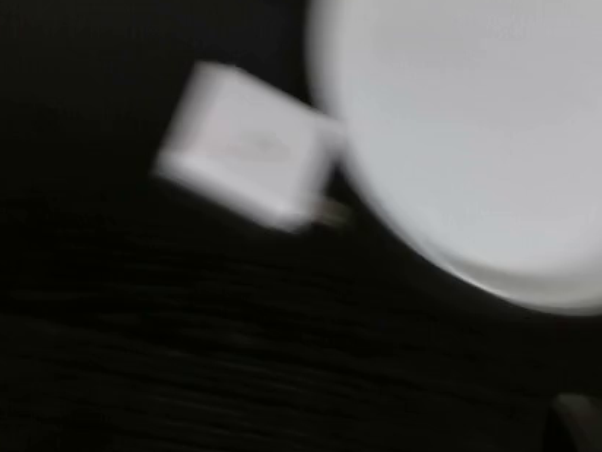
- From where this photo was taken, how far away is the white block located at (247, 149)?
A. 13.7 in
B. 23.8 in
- A
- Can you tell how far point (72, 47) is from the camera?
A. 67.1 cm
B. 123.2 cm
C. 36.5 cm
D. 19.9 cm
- C
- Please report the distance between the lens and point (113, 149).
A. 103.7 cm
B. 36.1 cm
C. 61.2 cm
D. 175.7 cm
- B
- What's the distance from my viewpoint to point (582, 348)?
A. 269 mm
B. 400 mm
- B
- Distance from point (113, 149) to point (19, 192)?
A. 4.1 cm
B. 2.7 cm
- A
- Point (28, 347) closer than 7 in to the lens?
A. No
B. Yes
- A
